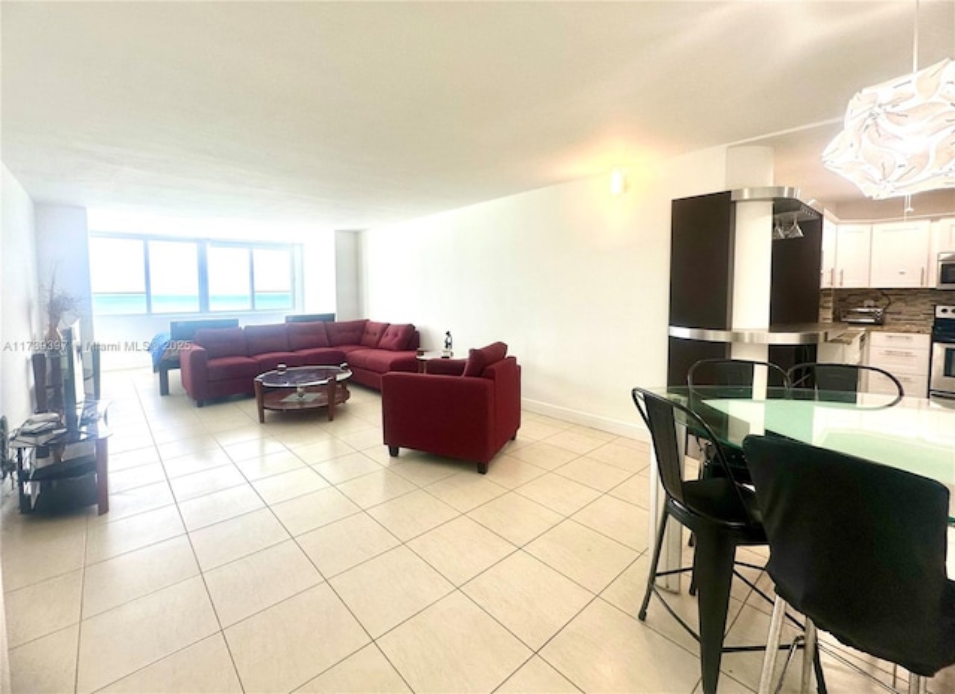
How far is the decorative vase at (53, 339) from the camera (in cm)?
376.8
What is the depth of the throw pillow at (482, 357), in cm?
322.5
